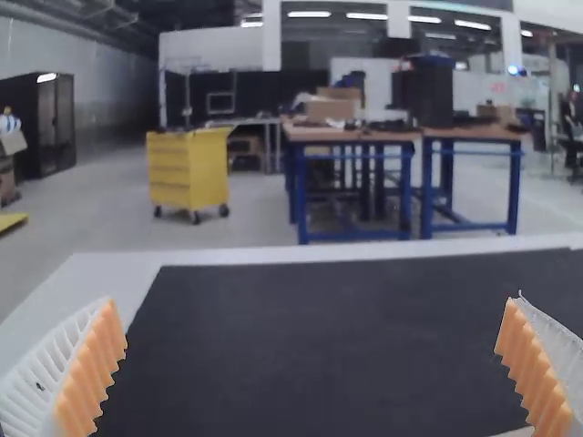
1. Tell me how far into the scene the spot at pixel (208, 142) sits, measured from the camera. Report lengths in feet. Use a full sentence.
In camera coordinates, the spot at pixel (208, 142) has a depth of 15.4 ft.
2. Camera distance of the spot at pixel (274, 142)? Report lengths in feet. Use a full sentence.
The range from the camera to the spot at pixel (274, 142) is 25.0 ft.
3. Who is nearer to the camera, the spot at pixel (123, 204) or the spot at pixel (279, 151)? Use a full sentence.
Out of the spot at pixel (123, 204) and the spot at pixel (279, 151), closest to the camera is the spot at pixel (123, 204).
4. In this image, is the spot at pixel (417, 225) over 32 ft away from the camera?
no
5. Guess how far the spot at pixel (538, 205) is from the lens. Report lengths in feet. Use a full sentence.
In this image, the depth of the spot at pixel (538, 205) is roughly 17.0 ft.
